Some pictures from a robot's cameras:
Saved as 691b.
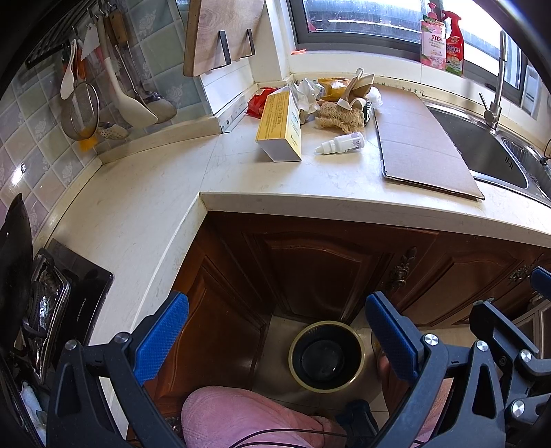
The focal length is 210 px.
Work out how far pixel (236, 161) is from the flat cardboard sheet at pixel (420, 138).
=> About 32.0 cm, straight-line.
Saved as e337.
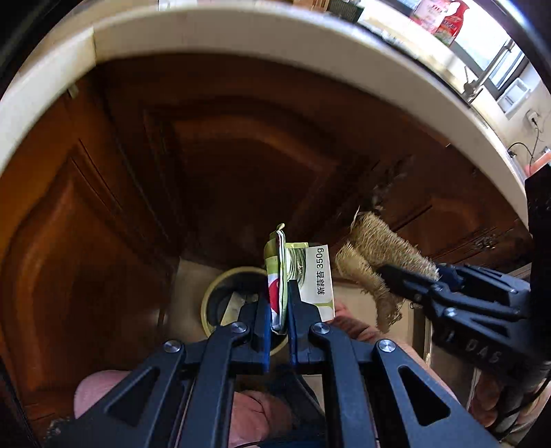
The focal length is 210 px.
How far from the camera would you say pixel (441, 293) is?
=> Its depth is about 8.5 cm.
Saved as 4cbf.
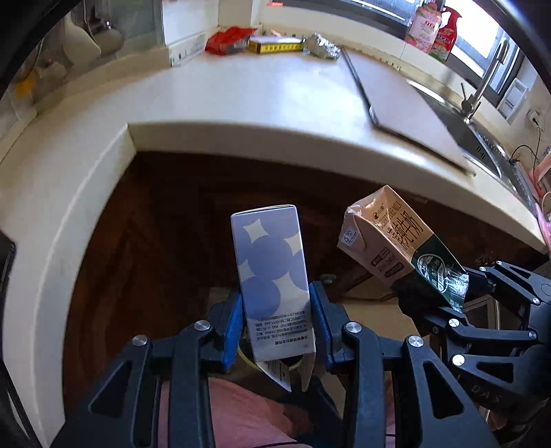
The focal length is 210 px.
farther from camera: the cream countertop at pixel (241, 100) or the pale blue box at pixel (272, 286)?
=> The cream countertop, by depth.
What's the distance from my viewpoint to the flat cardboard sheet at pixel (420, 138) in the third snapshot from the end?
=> 27.8 cm from the camera.
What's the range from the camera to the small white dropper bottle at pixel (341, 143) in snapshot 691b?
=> It's about 26.9 cm away.
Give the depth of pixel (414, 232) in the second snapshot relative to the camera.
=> Estimated at 34.2 cm.
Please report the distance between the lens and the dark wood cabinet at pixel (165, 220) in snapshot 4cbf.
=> Looks like 32.8 cm.
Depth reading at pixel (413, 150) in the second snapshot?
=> Looks like 16.2 cm.
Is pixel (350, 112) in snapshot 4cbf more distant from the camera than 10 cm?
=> Yes
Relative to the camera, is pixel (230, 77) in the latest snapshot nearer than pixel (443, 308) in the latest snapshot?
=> No
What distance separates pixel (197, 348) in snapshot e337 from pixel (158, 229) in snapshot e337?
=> Close to 44.0 cm.
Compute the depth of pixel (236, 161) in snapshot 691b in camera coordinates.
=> Approximately 31.7 cm.
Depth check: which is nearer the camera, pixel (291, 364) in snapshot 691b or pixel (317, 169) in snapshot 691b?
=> Pixel (317, 169) in snapshot 691b is closer to the camera.
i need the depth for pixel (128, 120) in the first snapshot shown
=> 36.1 cm from the camera.
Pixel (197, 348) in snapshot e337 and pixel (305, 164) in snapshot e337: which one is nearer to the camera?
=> Pixel (197, 348) in snapshot e337 is the nearer one.
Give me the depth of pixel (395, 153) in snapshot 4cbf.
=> 16.6 cm, roughly.
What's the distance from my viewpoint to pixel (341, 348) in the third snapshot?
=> Roughly 6.9 cm.
